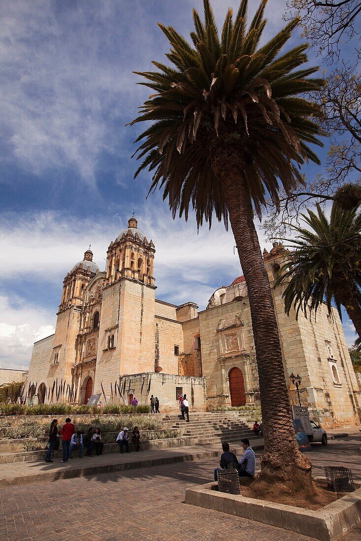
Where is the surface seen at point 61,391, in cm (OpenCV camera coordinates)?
(-1365, 1390, 3431)

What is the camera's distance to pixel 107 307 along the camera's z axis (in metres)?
31.4

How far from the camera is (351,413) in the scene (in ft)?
79.8

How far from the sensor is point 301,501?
15.6ft

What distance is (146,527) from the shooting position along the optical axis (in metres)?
4.50

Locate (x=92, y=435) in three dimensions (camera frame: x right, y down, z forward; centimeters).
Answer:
(-351, 659, 1192)

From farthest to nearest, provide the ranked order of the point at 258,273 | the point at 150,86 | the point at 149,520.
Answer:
the point at 150,86 → the point at 258,273 → the point at 149,520

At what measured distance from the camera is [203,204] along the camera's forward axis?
10266 millimetres

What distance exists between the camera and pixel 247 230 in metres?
7.27

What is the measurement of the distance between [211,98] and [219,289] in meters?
26.5

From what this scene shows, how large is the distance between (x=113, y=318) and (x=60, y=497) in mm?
23834

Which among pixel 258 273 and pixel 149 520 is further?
pixel 258 273

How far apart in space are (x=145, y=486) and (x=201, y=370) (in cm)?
2373

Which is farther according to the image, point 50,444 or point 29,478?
point 50,444

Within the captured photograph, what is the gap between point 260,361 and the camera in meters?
6.24

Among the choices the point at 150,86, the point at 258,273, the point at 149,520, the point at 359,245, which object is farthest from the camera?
the point at 359,245

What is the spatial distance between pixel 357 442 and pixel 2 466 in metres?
15.6

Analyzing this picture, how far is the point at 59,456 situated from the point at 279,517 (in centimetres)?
967

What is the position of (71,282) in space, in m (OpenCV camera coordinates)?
(-15.10, 1.60, 41.38)

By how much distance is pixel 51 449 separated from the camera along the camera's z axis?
10211 millimetres

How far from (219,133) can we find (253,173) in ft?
6.43

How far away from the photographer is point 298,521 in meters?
3.99

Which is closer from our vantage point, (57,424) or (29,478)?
(29,478)
